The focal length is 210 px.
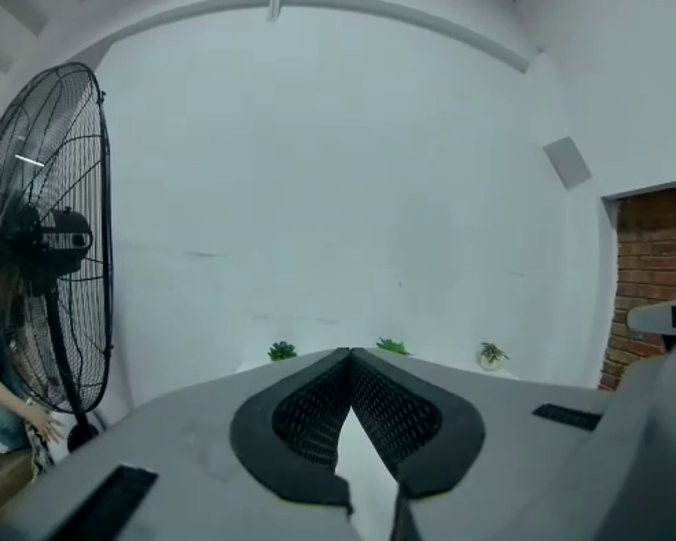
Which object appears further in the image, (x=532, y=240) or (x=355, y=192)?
(x=532, y=240)

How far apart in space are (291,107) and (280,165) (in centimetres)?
19.3

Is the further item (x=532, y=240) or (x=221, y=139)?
(x=532, y=240)

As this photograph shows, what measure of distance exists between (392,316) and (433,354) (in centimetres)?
18.8

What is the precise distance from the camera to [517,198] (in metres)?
0.568

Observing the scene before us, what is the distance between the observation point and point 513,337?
59.5cm

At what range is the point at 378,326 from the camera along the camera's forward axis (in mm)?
553

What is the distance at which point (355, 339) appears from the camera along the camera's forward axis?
0.551 meters

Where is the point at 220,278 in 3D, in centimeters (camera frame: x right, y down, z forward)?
(-31.0, 2.4, 51.2)

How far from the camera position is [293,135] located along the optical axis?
1.644 ft

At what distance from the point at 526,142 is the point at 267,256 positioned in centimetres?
106.2

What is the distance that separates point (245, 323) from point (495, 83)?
4.270 ft

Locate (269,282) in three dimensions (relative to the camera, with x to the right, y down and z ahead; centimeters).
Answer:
(-17.5, 3.2, 52.4)

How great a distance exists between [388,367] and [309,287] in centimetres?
45.3

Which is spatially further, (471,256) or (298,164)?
(471,256)

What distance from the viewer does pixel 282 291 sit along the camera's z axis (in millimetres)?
528

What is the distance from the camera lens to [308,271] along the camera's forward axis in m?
0.530

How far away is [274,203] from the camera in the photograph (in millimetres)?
511

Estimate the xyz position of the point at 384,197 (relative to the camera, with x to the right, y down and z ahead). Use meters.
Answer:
(0.125, -0.199, 0.532)

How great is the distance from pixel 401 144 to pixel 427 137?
0.324 ft

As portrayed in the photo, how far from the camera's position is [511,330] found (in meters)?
0.592
